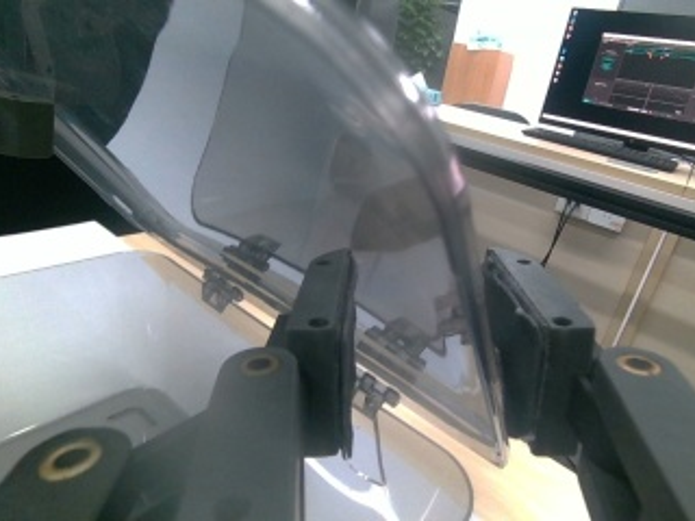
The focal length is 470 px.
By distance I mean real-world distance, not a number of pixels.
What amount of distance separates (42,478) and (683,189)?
1281mm

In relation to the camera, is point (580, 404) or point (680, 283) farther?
point (680, 283)

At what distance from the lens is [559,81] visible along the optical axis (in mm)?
1471

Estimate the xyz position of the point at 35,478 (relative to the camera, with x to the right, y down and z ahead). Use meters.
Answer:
(-0.033, 0.023, 0.053)

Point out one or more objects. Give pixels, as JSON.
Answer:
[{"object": "lid", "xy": [331, 163]}]

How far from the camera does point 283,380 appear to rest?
0.07m

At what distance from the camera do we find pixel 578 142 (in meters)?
1.35

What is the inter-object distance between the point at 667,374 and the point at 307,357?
0.05 metres

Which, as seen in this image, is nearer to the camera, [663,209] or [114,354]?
[114,354]

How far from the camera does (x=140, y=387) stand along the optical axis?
1.043 feet

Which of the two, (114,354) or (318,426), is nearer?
(318,426)

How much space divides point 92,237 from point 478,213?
1.10m

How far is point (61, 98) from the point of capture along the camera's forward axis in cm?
19.4

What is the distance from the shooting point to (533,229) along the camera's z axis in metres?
1.28

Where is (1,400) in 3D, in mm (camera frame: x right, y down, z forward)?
(-183, 74, 261)

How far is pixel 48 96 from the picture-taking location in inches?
7.78

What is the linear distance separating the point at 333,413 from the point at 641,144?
161.2 centimetres

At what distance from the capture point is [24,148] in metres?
0.20
